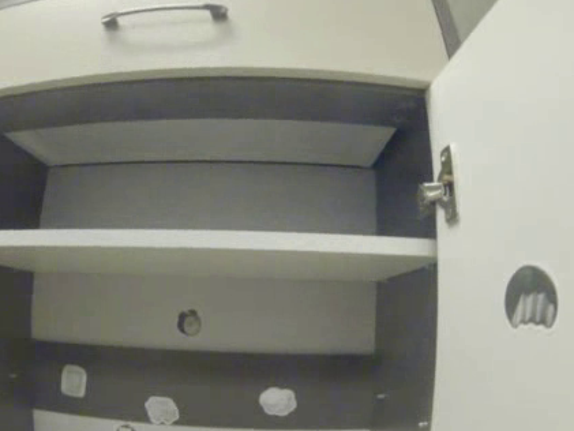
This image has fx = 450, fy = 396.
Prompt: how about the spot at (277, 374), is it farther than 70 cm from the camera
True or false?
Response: false

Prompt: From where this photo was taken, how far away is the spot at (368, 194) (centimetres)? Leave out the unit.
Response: 62

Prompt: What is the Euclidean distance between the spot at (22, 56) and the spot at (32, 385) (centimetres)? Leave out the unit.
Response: 51

